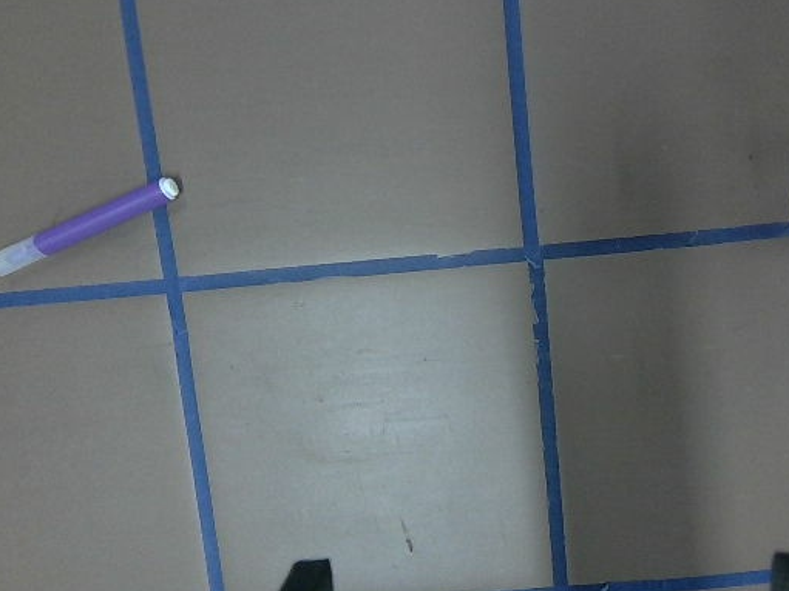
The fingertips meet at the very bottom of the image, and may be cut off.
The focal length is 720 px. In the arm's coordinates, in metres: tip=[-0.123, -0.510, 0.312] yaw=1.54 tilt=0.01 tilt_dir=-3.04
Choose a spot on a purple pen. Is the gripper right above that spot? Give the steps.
Purple pen: pixel (156, 195)
Where the gripper would land: (515, 353)
Gap right in the image: about -0.226 m
Gap up in the image: about 0.107 m
Image right, in the arm's axes = (cos(yaw), sin(yaw)) = (cos(1.54), sin(1.54)) = (0.031, 1.000)
Image up, in the arm's axes = (-sin(yaw), cos(yaw)) = (-1.000, 0.031)
Move = gap right * image right + gap up * image up = -0.226 * (0.031, 1.000) + 0.107 * (-1.000, 0.031) = (-0.114, -0.223) m
Target = tip + move = (-0.123, -0.510) + (-0.114, -0.223) = (-0.237, -0.733) m
Length of the move = sqrt((-0.114)^2 + (-0.223)^2) = 0.250 m
Lined up (within 0.02 m)? 0.250 >= 0.02, so no
